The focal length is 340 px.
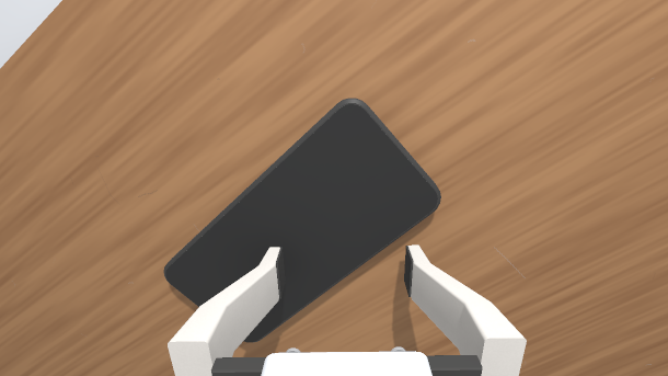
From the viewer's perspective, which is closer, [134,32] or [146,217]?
[134,32]

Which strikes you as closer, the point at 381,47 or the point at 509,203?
the point at 381,47

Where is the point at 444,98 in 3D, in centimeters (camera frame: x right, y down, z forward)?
(5.1, -4.2, 15.6)

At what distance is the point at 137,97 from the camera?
16.4cm

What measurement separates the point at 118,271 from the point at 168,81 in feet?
0.386

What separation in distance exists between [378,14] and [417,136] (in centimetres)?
5.7

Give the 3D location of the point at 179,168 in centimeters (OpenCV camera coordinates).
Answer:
(-8.0, -1.0, 17.6)

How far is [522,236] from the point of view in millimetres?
179

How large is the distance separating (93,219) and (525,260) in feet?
0.783

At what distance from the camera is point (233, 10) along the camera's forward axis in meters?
0.148

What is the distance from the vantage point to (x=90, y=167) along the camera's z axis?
0.587 feet

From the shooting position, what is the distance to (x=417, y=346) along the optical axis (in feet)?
0.690

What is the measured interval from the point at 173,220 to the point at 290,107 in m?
0.091

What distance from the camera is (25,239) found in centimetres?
19.7

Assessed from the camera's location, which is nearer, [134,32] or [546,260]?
[134,32]

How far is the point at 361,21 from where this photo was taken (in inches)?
5.79

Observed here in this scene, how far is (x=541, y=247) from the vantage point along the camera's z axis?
181mm
